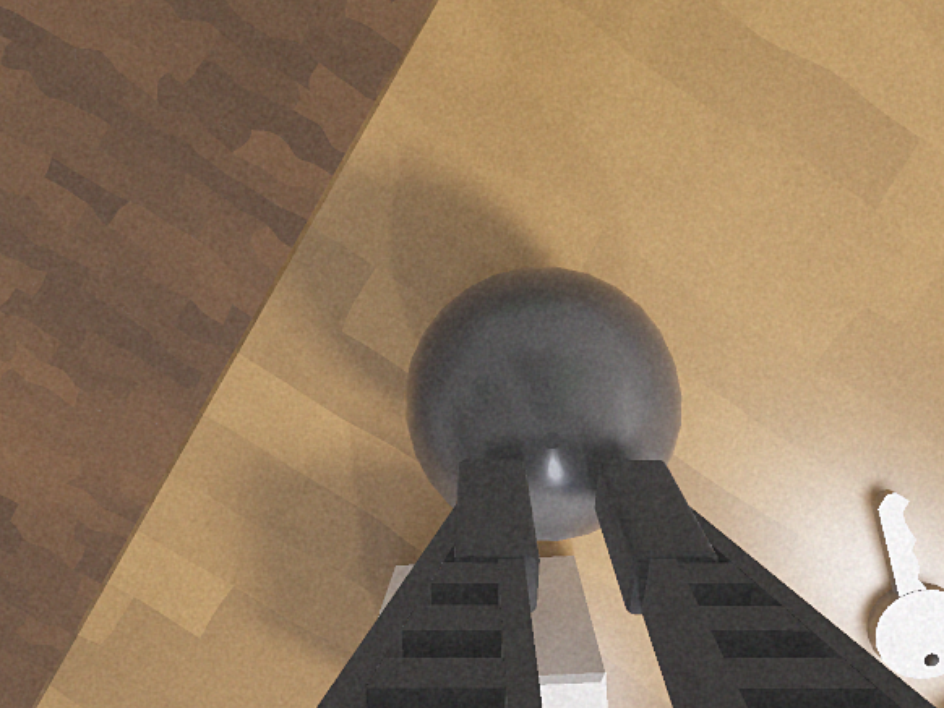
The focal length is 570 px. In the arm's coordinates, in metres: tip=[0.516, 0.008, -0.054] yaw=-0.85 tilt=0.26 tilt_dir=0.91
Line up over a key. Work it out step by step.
Key: pixel (913, 608)
Where the gripper would land: (559, 485)
Offset right in the picture ≈ 0.100 m
Offset up in the picture ≈ -0.052 m
Picture right, in the arm's axes = (cos(yaw), sin(yaw)) = (cos(-0.85), sin(-0.85)) = (0.660, -0.751)
Picture up, in the arm's axes = (-sin(yaw), cos(yaw)) = (0.751, 0.660)
Move = offset right · picture right + offset up · picture up = 0.100 · (0.660, -0.751) + (-0.052) · (0.751, 0.660) = (0.027, -0.109) m
New position = tip + move = (0.516, 0.008) + (0.027, -0.109) = (0.543, -0.101) m
Distance to move = √(0.027² + (-0.109)²) = 0.112 m
Already lined up (within 0.02 m)? 0.112 ≥ 0.02, so no
